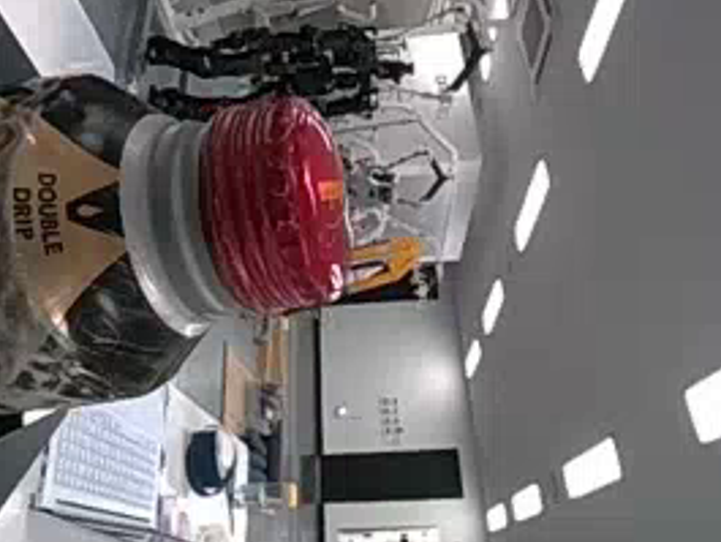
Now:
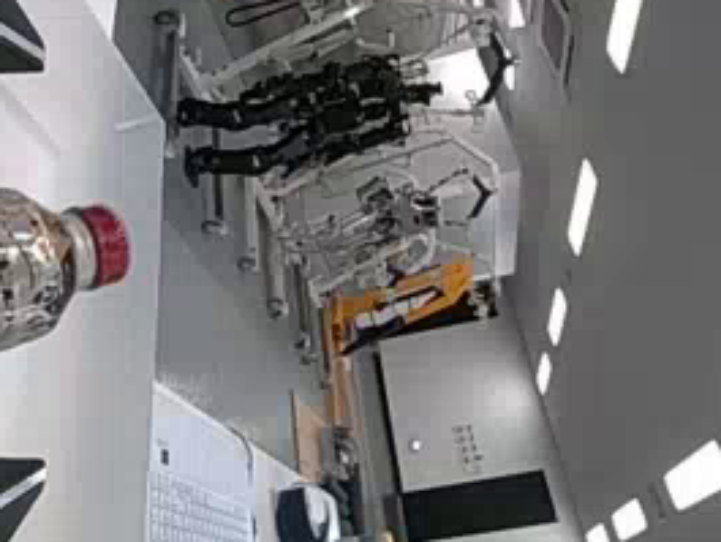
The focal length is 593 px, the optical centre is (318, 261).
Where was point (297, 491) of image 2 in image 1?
[209, 434]
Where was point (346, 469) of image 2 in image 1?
[269, 425]
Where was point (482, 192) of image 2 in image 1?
[439, 176]
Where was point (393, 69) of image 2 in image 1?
[368, 42]
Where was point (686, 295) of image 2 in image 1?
[611, 302]
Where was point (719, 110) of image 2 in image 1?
[668, 133]
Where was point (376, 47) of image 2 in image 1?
[356, 17]
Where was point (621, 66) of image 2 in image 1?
[589, 74]
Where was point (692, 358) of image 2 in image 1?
[606, 361]
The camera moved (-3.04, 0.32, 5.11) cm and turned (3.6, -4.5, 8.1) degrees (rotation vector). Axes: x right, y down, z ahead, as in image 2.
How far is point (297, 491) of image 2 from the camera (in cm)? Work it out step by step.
Same point in image 1: (209, 434)
Lens distortion: small
Corrected for the turn = (209, 434) rotated by (-3.6, 4.5, -8.1) degrees = (283, 484)
Shift in x = 283 - 297 = -14 px
Pixels from centre = 283 - 318 = -35 px
Depth = (focal length * move right - pixels from centre * move ahead) / shift = (593 * (-3.04) - (-35) * 5.11) / (-14) = (-1802.72 - (-178.85)) / (-14) = -1623.87 / (-14) = 116.0 cm
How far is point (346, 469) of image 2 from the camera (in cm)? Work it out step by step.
Same point in image 1: (269, 425)
Lens distortion: small
Corrected for the turn = (269, 425) rotated by (-3.6, 4.5, -8.1) degrees = (342, 468)
Shift in x = 342 - 346 = -4 px, too small to triangulate
Depth by eye ~ 443.4 cm
